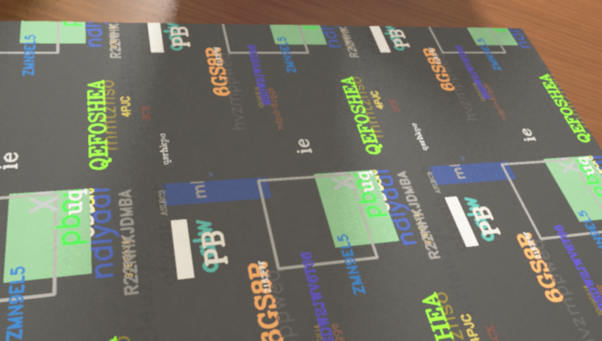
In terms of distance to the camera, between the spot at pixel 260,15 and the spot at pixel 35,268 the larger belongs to the spot at pixel 260,15.
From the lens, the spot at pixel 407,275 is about 18.0cm away.
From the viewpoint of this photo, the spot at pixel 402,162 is 20.8cm away.
